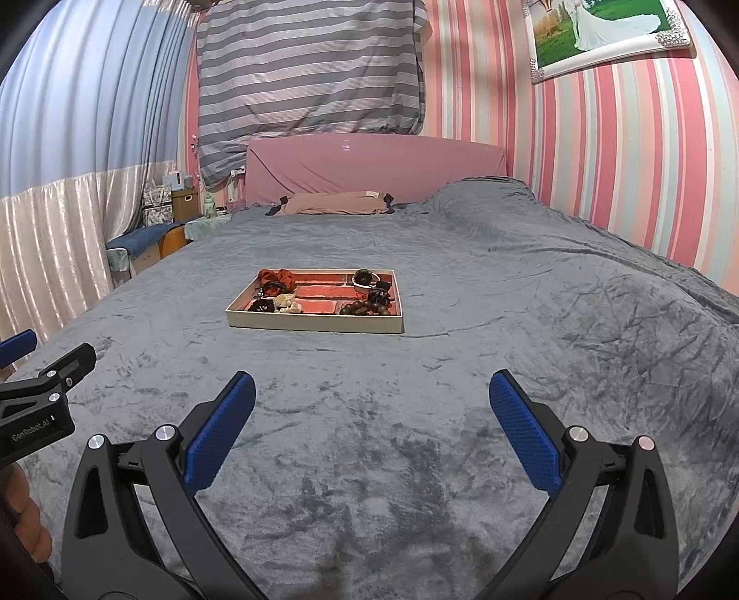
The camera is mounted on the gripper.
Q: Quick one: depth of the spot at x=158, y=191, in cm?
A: ~164.1 cm
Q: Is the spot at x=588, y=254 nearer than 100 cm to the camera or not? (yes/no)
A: Yes
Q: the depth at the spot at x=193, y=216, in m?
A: ~2.016 m
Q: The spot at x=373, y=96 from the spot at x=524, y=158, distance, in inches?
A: ~46.1 in
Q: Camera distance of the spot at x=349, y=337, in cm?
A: ~48.8 cm
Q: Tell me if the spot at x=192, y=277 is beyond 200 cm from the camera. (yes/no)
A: No
